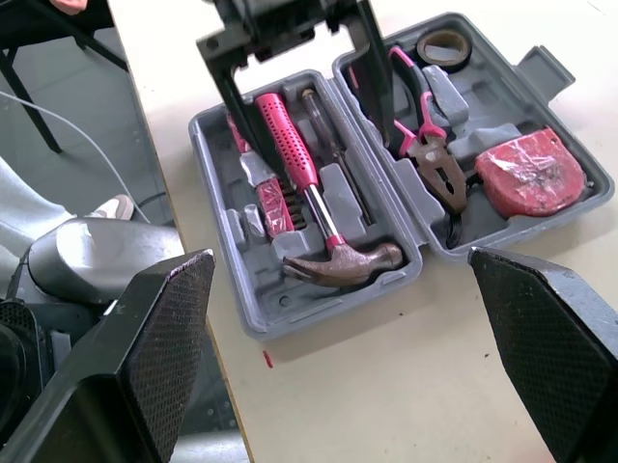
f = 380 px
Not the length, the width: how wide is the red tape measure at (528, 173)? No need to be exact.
The physical width of the red tape measure at (528, 173) comes out to 0.06 meters.
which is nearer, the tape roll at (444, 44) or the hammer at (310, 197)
When the tape roll at (444, 44) and the hammer at (310, 197) are compared by distance to the camera, the closer is the hammer.
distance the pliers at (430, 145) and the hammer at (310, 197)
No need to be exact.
The actual distance between the pliers at (430, 145) and the hammer at (310, 197) is close to 0.09 meters.
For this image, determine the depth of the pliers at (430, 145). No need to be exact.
The depth of the pliers at (430, 145) is 0.27 meters.
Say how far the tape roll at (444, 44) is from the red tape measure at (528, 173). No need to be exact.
From the tape roll at (444, 44) to the red tape measure at (528, 173) it is 0.15 meters.
